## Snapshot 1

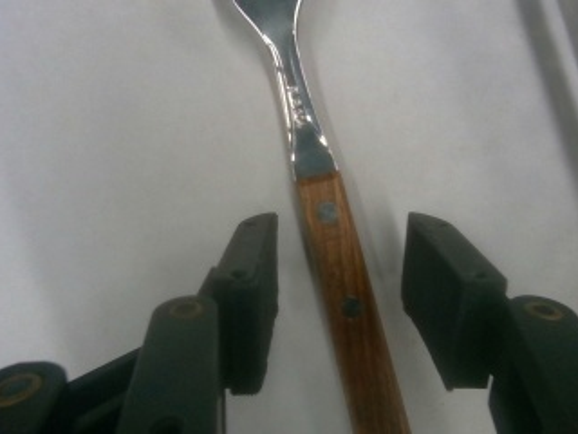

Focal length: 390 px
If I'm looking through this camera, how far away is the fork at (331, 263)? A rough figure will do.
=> 11 centimeters
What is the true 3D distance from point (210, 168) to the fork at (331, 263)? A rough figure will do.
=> 5 centimeters
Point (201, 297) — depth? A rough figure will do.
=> 7 centimeters
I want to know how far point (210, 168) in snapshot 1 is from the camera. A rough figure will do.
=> 12 centimeters
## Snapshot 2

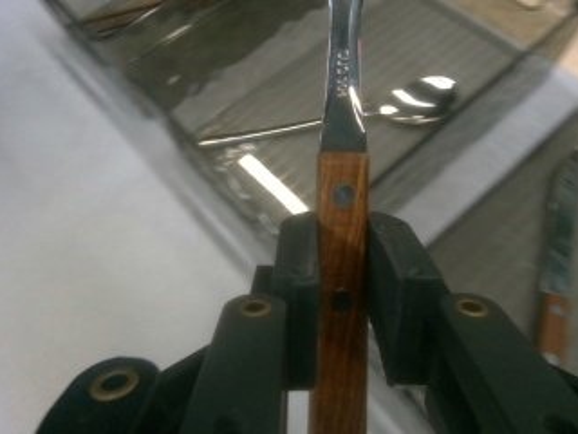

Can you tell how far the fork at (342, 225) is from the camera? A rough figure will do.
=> 8 centimeters
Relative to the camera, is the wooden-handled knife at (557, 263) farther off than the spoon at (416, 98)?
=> no
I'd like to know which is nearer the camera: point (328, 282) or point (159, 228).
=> point (328, 282)
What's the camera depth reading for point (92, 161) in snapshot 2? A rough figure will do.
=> 30 centimeters
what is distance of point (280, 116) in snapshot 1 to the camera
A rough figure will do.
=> 12 centimeters
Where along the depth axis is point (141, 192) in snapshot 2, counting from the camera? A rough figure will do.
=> 28 centimeters
